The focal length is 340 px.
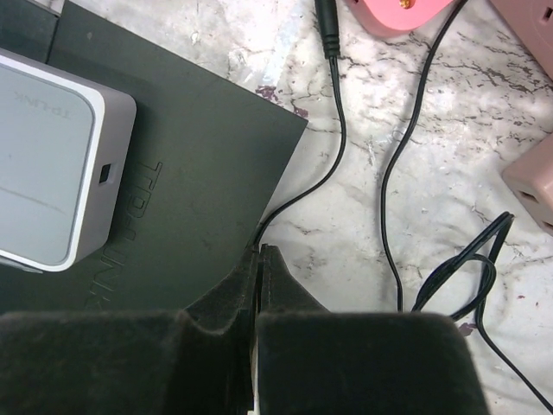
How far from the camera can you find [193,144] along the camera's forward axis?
13.7cm

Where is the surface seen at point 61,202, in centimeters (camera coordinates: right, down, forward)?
(-7.6, -0.3, 11.8)

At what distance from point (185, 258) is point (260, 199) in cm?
4.3

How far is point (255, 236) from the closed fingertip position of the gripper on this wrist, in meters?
0.018

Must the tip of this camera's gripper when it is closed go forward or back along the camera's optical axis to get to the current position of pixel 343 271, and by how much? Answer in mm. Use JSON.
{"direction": "forward", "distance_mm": 19}

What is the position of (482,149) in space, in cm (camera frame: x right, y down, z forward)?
(9.0, -2.7, 14.9)

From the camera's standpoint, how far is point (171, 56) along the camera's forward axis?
12.7cm

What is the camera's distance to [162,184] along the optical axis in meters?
0.142

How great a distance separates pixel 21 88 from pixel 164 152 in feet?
0.163

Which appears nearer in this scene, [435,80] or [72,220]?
[72,220]

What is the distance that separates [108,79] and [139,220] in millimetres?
58

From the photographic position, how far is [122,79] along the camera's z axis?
12.9cm

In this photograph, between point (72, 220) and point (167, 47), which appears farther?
point (167, 47)

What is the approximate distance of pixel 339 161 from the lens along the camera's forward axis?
6.01 inches

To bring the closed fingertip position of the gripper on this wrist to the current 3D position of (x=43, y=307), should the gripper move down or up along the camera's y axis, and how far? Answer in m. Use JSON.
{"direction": "down", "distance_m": 0.027}

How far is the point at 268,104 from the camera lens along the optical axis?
0.133 meters

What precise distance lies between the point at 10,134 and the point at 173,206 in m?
0.060

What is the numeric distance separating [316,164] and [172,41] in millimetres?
83

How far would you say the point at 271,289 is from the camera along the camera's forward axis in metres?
0.094

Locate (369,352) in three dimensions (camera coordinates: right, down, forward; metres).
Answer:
(0.009, 0.013, 0.032)

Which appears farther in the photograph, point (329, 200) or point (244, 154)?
point (329, 200)

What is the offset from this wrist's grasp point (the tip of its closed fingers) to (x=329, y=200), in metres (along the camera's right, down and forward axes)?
(0.030, -0.024, 0.010)

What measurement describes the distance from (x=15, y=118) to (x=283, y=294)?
10.4 centimetres

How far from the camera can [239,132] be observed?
136 mm

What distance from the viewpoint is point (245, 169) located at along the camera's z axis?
140 mm
